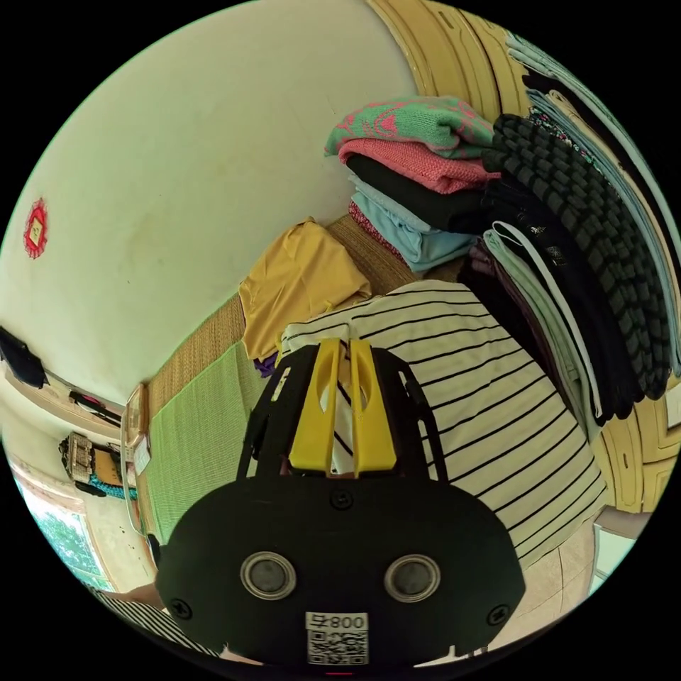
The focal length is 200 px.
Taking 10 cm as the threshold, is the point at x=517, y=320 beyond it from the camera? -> yes
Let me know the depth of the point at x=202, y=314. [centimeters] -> about 74.4 cm
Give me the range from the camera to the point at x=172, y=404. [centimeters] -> about 65.6 cm
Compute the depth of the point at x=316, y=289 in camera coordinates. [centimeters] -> about 42.2 cm
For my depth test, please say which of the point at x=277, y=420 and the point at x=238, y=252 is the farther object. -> the point at x=238, y=252
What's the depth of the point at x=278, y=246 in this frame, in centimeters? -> about 53.5 cm
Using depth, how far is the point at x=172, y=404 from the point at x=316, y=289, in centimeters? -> about 83.0 cm
